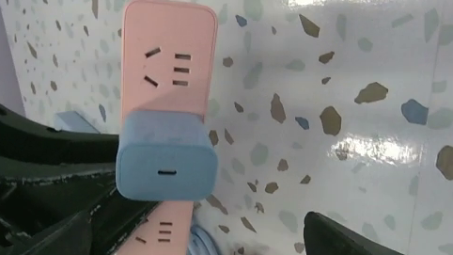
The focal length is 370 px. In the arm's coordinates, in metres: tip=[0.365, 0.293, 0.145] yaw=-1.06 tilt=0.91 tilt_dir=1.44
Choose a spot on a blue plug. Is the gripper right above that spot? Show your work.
Blue plug: at (166, 162)
Spot straight below the gripper: (347, 150)
Error right in the picture ~ -0.018 m
Error up in the picture ~ 0.021 m, after correcting for the viewing angle (in raw pixels, the point is below the landing spot)
Picture right, in the arm's axes = (cos(yaw), sin(yaw)) = (cos(-1.06), sin(-1.06)) = (0.489, -0.872)
Picture up, in the arm's axes = (-sin(yaw), cos(yaw)) = (0.872, 0.489)
Move = error right * picture right + error up * picture up = -0.018 * (0.489, -0.872) + 0.021 * (0.872, 0.489) = (0.010, 0.026) m
Goal = tip + move = (0.365, 0.293) + (0.010, 0.026) = (0.375, 0.319) m
Distance to move = sqrt(0.010**2 + 0.026**2) = 0.028 m
Lined up (within 0.02 m)? 0.028 >= 0.02, so no
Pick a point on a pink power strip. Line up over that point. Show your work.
Pink power strip: at (168, 43)
Spot straight below the gripper: (347, 150)
Error right in the picture ~ -0.045 m
Error up in the picture ~ 0.065 m
Picture right, in the arm's axes = (cos(yaw), sin(yaw)) = (cos(-1.06), sin(-1.06)) = (0.489, -0.872)
Picture up, in the arm's axes = (-sin(yaw), cos(yaw)) = (0.872, 0.489)
Move = error right * picture right + error up * picture up = -0.045 * (0.489, -0.872) + 0.065 * (0.872, 0.489) = (0.035, 0.071) m
Goal = tip + move = (0.365, 0.293) + (0.035, 0.071) = (0.400, 0.364) m
Distance to move = sqrt(0.035**2 + 0.071**2) = 0.079 m
Lined up before the move (within 0.02 m)? 0.079 >= 0.02, so no
